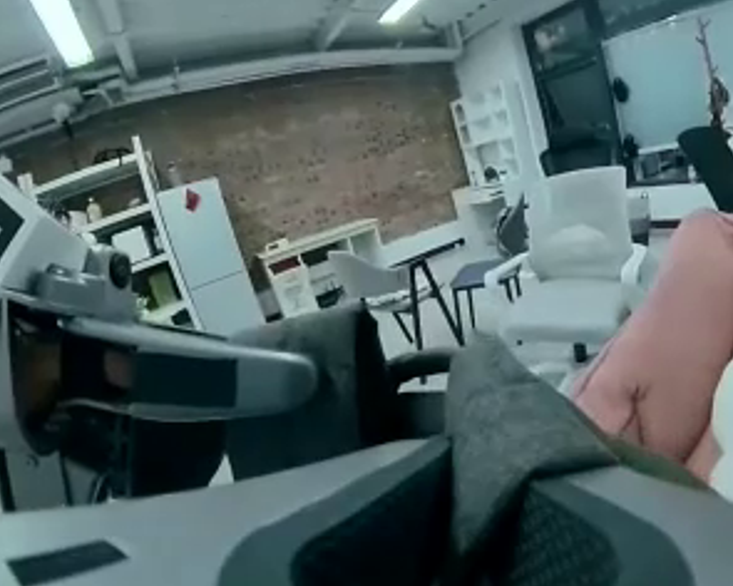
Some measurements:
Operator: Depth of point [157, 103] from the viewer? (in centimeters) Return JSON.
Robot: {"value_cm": 343.2}
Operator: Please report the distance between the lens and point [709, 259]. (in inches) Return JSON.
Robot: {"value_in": 15.6}
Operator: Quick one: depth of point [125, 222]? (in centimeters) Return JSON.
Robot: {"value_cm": 312.0}
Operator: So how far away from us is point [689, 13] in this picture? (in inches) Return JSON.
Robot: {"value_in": 78.4}
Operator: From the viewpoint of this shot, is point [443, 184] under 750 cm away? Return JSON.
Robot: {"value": true}
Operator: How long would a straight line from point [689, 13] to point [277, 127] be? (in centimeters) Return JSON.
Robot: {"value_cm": 431.1}
